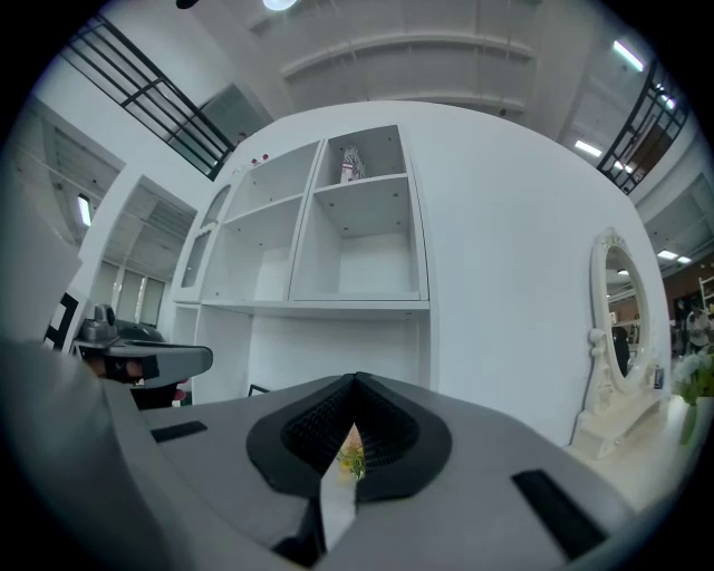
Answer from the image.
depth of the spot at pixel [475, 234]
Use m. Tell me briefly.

The spot at pixel [475, 234] sits about 0.506 m away.

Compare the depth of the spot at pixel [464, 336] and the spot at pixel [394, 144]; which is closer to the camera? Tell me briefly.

the spot at pixel [464, 336]

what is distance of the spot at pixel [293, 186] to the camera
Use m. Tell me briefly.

0.745 m, roughly.

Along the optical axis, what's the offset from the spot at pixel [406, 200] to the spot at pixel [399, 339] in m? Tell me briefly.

Around 0.071 m deeper.

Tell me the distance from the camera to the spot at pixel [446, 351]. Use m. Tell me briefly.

Roughly 0.441 m from the viewpoint.

